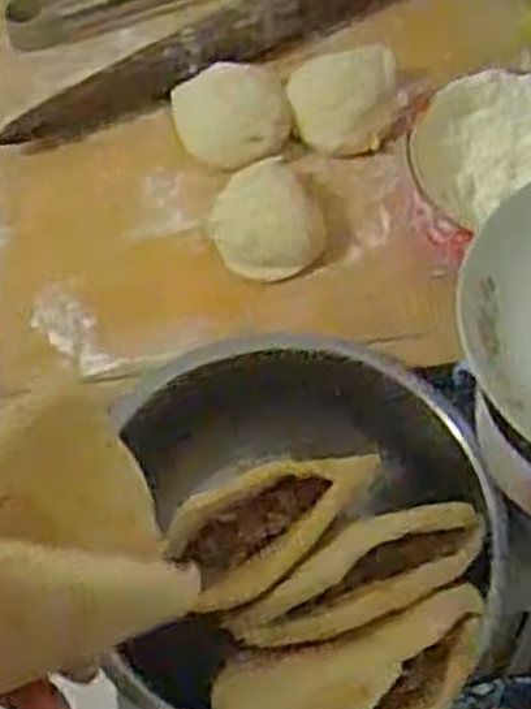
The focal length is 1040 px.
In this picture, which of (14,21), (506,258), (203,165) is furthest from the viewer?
(14,21)

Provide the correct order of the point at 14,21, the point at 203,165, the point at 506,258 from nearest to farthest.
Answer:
the point at 506,258 → the point at 203,165 → the point at 14,21

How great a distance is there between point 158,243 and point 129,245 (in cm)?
1.6

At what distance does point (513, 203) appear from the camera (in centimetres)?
53.2

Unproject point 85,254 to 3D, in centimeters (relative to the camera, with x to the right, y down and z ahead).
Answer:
(-10.0, -5.6, 58.8)

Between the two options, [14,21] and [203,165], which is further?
[14,21]

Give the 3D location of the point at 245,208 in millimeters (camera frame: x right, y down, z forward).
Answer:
(-11, -82, 590)

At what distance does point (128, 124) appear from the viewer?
62.7cm

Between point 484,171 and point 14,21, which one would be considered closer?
point 484,171

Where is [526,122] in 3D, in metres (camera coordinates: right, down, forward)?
(0.146, -0.129, 0.583)

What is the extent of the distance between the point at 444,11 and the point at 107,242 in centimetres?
27.4

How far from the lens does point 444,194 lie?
1.931ft

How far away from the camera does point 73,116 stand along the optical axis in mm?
625

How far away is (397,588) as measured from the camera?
441 millimetres

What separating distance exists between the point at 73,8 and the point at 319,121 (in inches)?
7.16

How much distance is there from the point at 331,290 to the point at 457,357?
7.9 cm

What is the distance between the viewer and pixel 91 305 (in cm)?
57.3

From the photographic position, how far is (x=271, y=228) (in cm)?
58.7

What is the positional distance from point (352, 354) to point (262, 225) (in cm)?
10.4

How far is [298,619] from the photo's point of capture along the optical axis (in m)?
0.44

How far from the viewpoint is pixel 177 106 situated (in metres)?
0.62

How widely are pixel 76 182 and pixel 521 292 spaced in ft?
0.86
